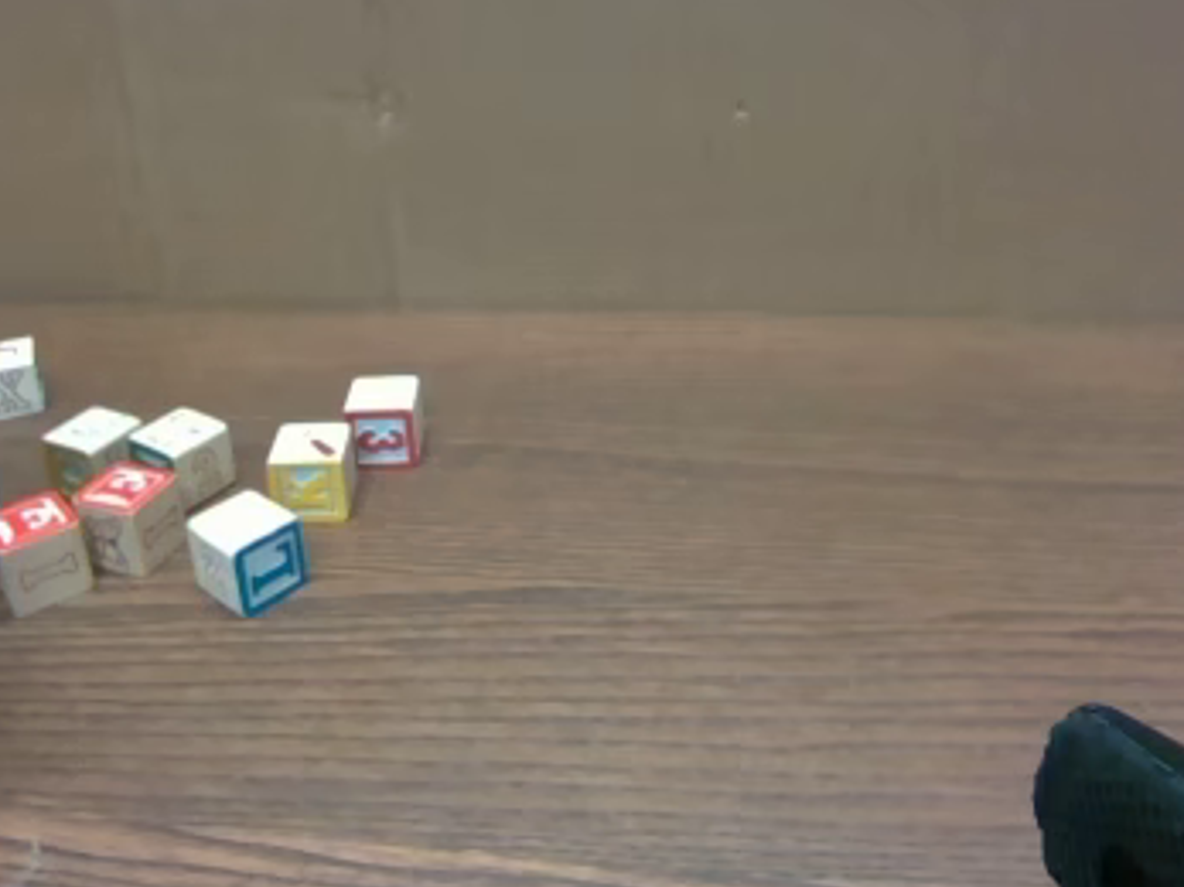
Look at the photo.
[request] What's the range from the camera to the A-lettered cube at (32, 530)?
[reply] 15.9 inches.
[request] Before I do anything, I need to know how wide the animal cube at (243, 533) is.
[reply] 1.6 inches.
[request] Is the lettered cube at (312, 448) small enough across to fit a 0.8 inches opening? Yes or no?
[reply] No.
